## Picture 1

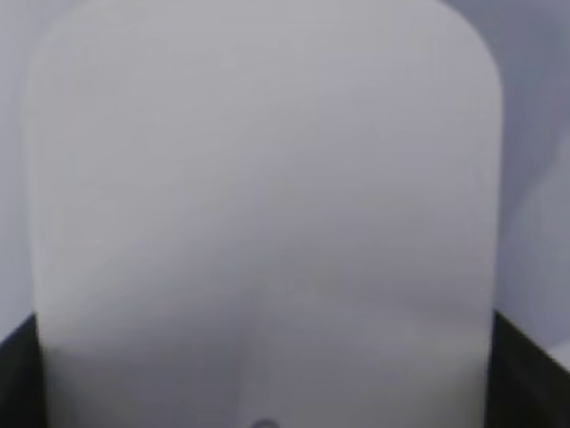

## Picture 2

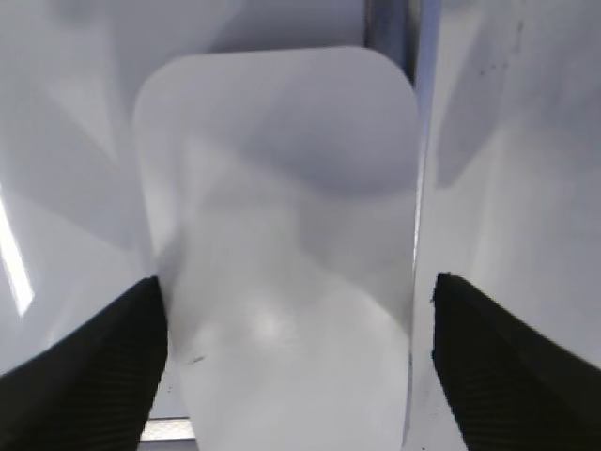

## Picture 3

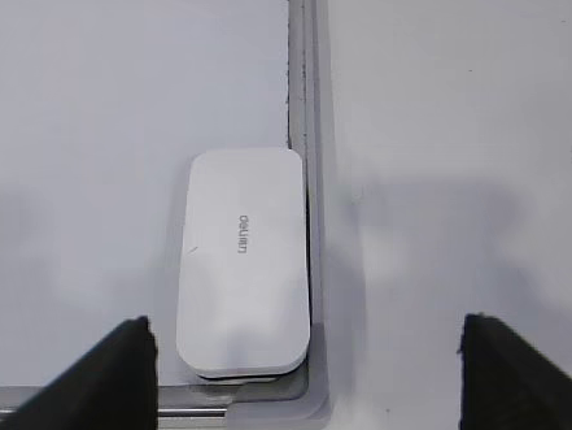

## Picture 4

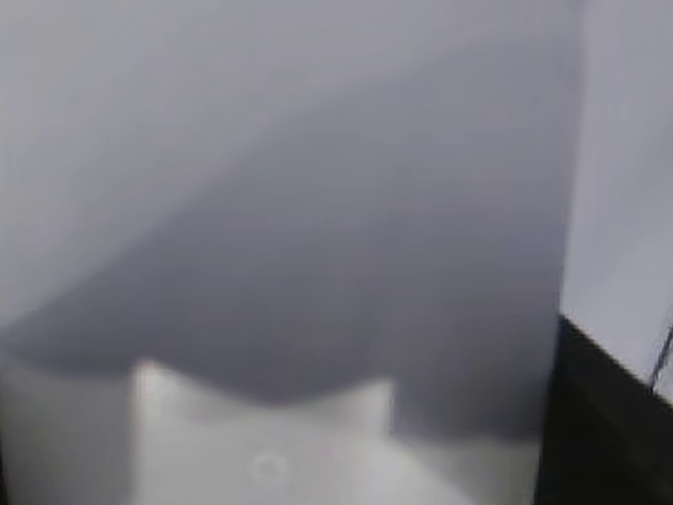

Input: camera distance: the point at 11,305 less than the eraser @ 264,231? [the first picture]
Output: no
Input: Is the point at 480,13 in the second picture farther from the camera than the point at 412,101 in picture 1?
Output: yes
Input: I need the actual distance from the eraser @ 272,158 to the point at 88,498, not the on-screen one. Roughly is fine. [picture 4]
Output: about 4 cm
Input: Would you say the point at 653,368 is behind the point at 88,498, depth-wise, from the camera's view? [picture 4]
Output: yes
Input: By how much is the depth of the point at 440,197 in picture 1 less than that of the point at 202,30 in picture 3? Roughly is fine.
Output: 36 cm
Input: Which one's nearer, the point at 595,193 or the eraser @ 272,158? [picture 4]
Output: the eraser @ 272,158
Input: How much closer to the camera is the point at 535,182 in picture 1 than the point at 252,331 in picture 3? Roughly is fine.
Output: 16 cm
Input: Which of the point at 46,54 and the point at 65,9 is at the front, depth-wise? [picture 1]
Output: the point at 46,54
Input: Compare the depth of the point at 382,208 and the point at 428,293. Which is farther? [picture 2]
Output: the point at 428,293
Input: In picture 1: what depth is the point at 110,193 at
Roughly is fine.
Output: about 9 cm
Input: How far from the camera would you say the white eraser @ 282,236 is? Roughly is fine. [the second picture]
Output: about 11 cm
